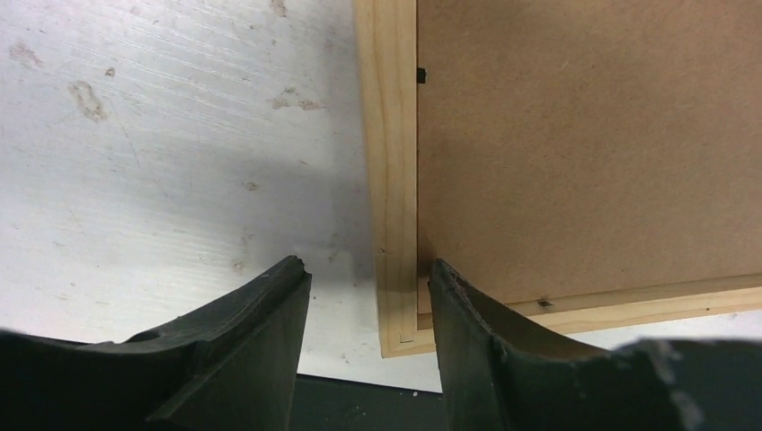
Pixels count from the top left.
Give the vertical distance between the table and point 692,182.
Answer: 0.0 centimetres.
